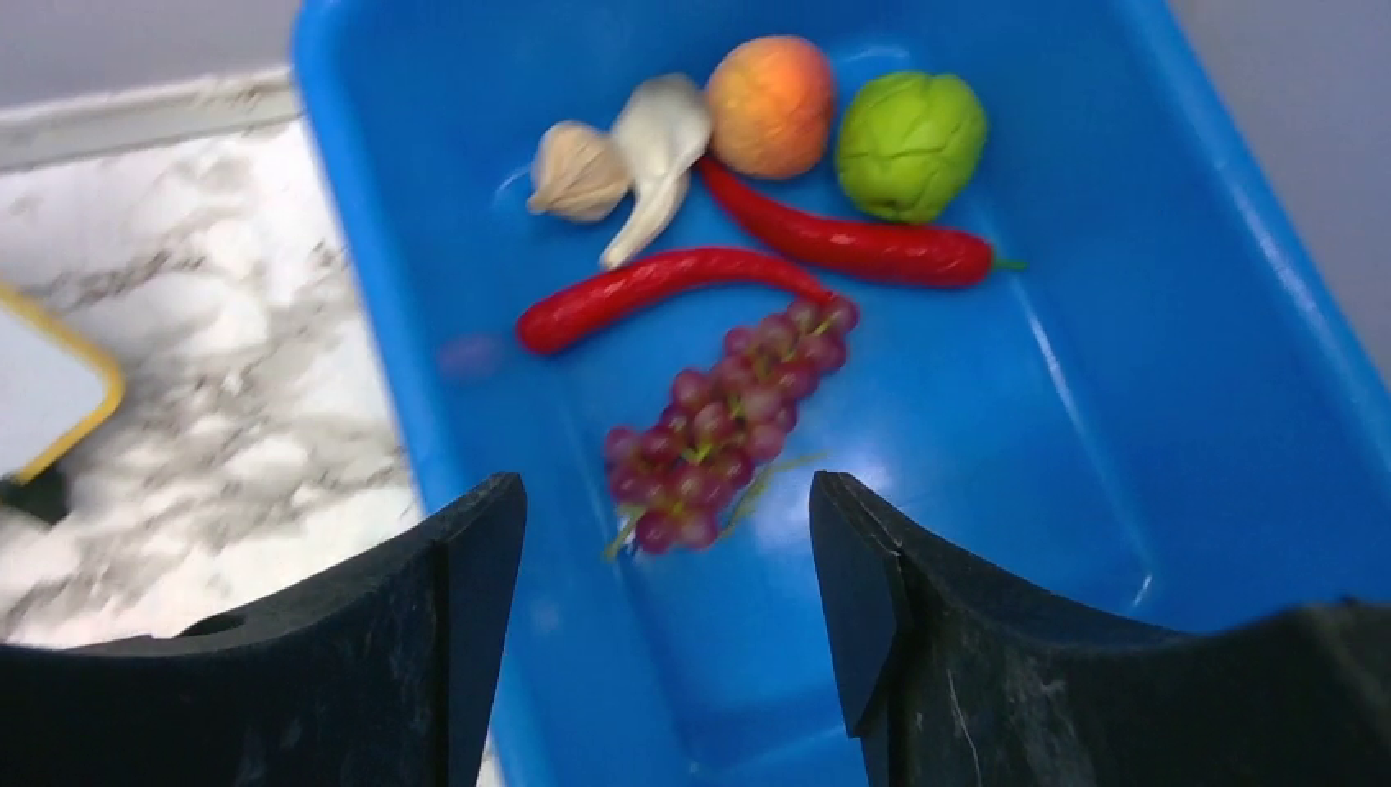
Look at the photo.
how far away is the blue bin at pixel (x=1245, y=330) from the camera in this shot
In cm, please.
Roughly 25.0 centimeters from the viewpoint.
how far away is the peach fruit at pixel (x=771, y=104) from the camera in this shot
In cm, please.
Roughly 32.3 centimeters from the viewpoint.
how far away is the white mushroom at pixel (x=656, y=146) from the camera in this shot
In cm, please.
Roughly 35.0 centimeters from the viewpoint.
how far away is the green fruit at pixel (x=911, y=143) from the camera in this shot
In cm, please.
Roughly 31.2 centimeters from the viewpoint.
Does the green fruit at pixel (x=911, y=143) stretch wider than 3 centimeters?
Yes.
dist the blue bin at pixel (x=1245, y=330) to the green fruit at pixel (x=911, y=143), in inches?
Somewhere around 5.8 inches.
